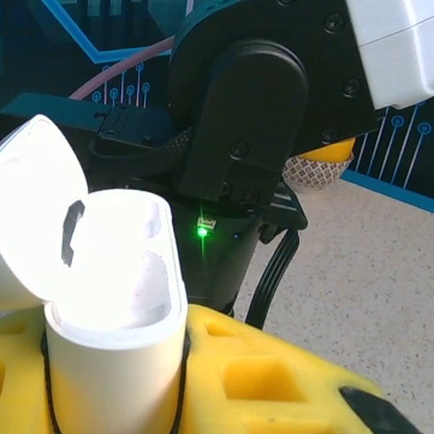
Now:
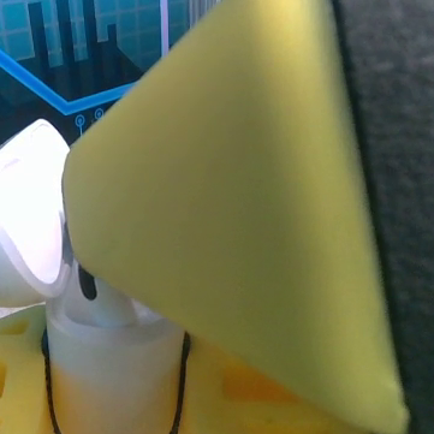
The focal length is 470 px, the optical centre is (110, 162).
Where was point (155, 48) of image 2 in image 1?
[179, 18]
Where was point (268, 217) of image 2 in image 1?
out of view
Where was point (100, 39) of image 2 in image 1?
out of view
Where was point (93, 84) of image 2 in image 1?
[122, 39]
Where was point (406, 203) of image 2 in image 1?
out of view
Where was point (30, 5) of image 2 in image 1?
out of view
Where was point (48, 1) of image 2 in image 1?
out of view
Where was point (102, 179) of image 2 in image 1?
out of view
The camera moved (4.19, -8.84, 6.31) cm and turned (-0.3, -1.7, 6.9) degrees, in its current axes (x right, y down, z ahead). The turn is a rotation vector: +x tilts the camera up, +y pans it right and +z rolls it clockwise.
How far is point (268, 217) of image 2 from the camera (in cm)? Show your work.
In image 1: out of view, so can't triangulate
Depth by eye: about 3.5 cm
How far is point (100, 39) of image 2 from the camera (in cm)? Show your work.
In image 1: out of view, so can't triangulate
Depth by eye: about 67.1 cm
